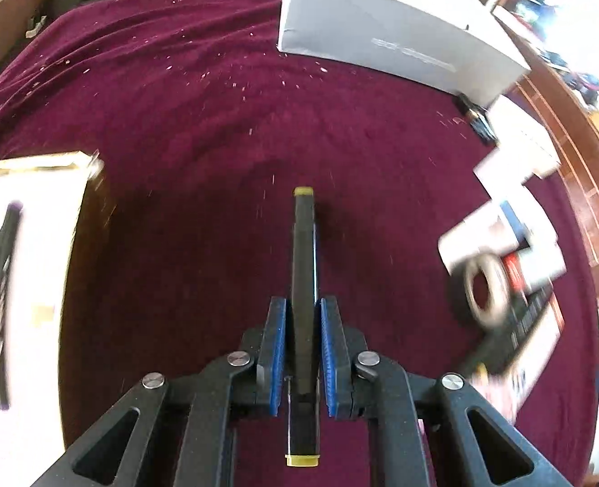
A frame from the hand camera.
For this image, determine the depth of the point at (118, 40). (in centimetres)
19.6
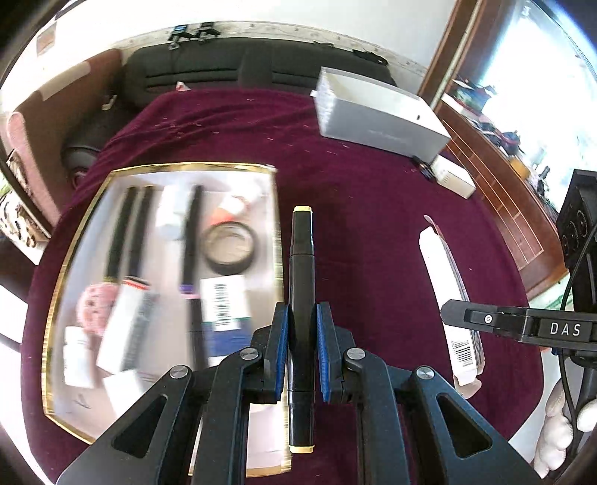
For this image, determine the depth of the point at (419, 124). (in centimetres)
36.8
